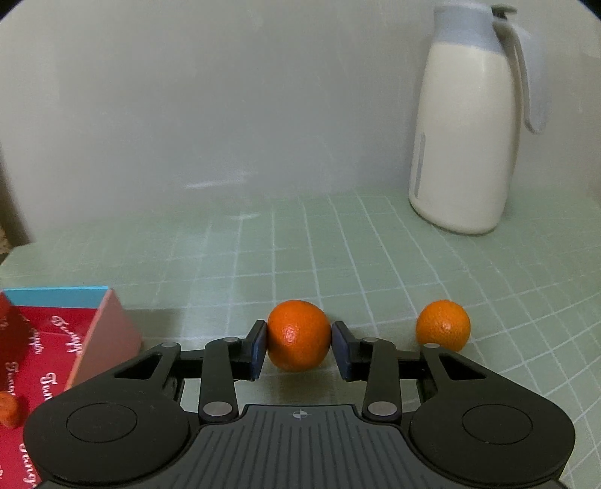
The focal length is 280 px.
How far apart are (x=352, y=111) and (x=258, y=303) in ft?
0.85

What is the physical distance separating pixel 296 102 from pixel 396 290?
0.809ft

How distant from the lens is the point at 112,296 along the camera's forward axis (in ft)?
0.51

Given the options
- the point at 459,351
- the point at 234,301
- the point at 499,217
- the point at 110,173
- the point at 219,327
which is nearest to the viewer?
the point at 459,351

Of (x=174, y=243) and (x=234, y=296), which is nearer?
(x=234, y=296)

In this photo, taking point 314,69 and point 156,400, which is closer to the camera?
point 156,400

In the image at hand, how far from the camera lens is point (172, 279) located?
249 mm

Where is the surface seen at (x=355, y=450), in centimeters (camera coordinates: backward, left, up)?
(-4.7, -1.1, -3.9)

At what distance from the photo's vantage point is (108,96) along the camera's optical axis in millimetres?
268

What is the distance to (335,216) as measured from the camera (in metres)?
0.32

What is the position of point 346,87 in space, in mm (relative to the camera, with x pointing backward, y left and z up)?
(-294, -57, 210)

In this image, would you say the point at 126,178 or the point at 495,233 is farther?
the point at 126,178

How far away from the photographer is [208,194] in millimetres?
372

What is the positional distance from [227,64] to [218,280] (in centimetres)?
25.4

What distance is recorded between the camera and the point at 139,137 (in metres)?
0.31

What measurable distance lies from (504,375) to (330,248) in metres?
0.19

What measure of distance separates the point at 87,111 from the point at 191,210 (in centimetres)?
23.1

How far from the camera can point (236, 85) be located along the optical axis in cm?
28.7

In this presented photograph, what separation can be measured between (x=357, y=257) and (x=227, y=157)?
0.21 m

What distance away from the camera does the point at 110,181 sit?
1.129 feet

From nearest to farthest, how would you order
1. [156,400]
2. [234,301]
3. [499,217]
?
[156,400], [234,301], [499,217]

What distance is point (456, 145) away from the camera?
226 mm

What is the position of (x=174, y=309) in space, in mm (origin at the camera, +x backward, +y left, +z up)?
(-218, 105, -42)
